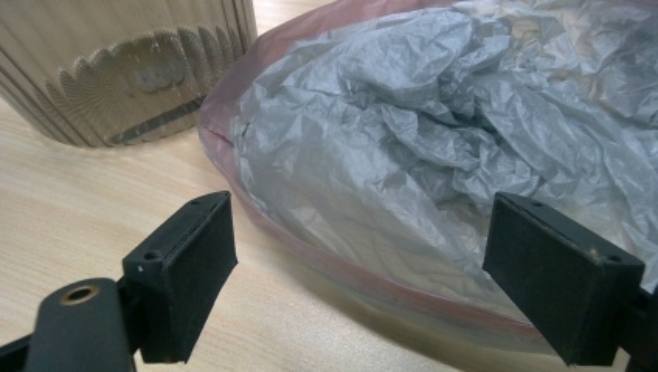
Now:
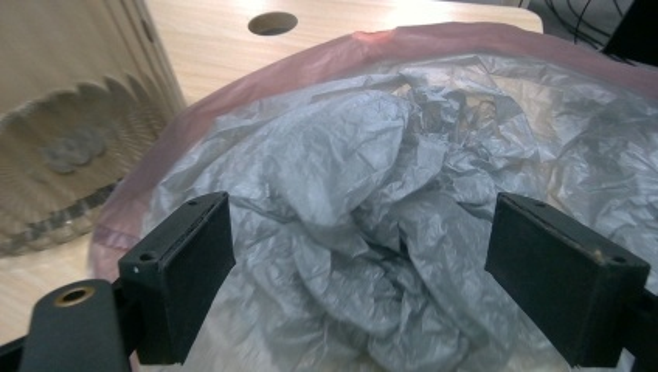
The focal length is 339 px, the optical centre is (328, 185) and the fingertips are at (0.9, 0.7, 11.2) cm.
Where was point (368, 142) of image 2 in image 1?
[442, 34]
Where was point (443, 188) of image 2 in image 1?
[505, 73]
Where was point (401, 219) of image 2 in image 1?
[475, 86]
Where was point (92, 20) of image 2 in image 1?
out of view
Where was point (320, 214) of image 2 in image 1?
[406, 85]
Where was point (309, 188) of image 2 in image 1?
[391, 74]
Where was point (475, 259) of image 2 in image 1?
[540, 115]
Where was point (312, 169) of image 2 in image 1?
[392, 63]
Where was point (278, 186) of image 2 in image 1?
[363, 75]
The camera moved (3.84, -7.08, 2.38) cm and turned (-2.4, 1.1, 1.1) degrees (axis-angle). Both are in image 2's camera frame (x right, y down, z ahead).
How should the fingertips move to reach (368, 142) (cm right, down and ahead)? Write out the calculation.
In image 1: (442, 34)
Lens distortion: small
With the camera's turn undone = (442, 34) rotated by (2.4, -1.1, -1.1) degrees = (434, 16)
Shift in y = 16 - 142 = -126 px
Pixels from centre = 16 - 185 = -169 px
Depth = (focal length · move down - pixels from centre · move ahead) / shift = (339 · (-7.08) - (-169) · 2.38) / (-126) = (-2400.12 - (-402.22)) / (-126) = -1997.9 / (-126) = 15.9 cm
Right of the camera = (x - centre x) · depth / focal length = (368 - 328) · 15.9 / 339 = 1.9 cm
Down from the camera = (y - centre y) · depth / focal length = (142 - 185) · 15.9 / 339 = -2.0 cm
Offset = (right, down, depth) - fingertips = (1.9, -2.0, 15.9) - (0.9, 0.7, 11.2) = (1.0, -2.7, 4.7) cm
Between the fingers? no
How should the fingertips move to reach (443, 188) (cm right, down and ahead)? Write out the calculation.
In image 1: (505, 73)
Lens distortion: small
With the camera's turn undone = (505, 73) rotated by (2.4, -1.1, -1.1) degrees = (497, 55)
Shift in y = 55 - 188 = -133 px
Pixels from centre = 55 - 185 = -130 px
Depth = (focal length · move down - pixels from centre · move ahead) / shift = (339 · (-7.08) - (-130) · 2.38) / (-133) = (-2400.12 - (-309.4)) / (-133) = -2090.72 / (-133) = 15.7 cm
Right of the camera = (x - centre x) · depth / focal length = (443 - 328) · 15.7 / 339 = 5.3 cm
Down from the camera = (y - centre y) · depth / focal length = (188 - 185) · 15.7 / 339 = 0.1 cm
Offset = (right, down, depth) - fingertips = (5.3, 0.1, 15.7) - (0.9, 0.7, 11.2) = (4.4, -0.6, 4.5) cm
Between the fingers? no
